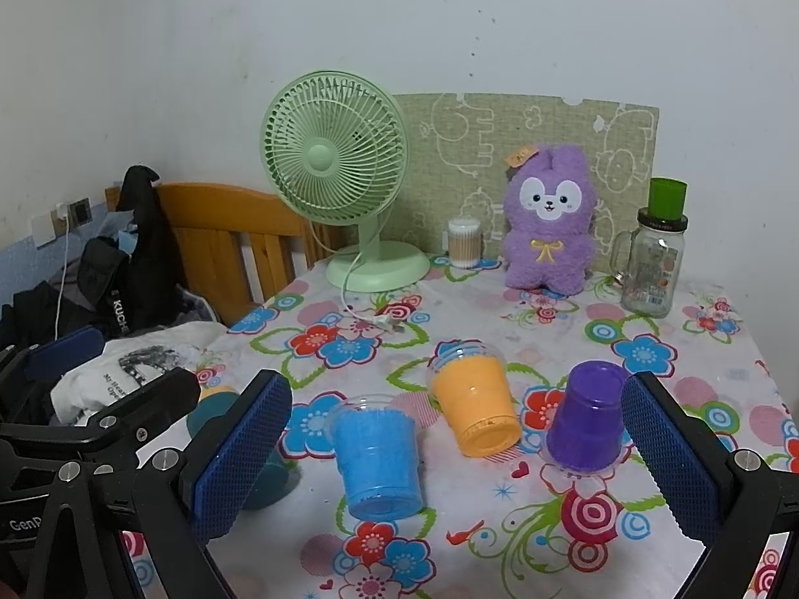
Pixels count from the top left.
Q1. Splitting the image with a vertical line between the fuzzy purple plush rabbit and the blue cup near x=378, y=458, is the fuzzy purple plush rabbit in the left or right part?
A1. Right

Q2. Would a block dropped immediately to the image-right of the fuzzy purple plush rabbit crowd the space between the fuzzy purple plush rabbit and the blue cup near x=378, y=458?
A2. No

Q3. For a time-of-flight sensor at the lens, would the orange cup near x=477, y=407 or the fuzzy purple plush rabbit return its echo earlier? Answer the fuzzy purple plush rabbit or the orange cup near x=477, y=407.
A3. The orange cup

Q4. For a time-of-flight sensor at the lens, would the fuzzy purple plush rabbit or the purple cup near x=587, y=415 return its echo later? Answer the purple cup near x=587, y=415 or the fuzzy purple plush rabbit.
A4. The fuzzy purple plush rabbit

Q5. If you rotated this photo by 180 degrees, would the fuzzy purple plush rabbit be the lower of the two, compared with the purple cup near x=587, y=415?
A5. Yes

